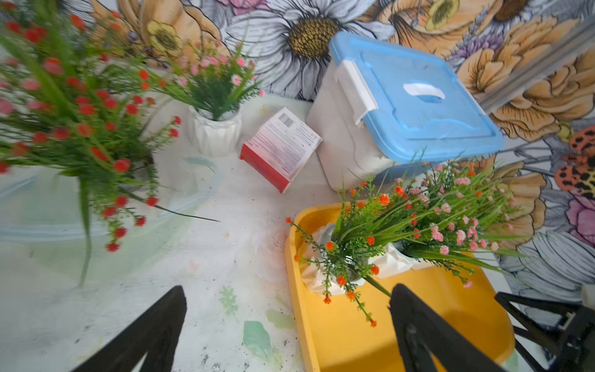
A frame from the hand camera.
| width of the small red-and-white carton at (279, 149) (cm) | 10.0 |
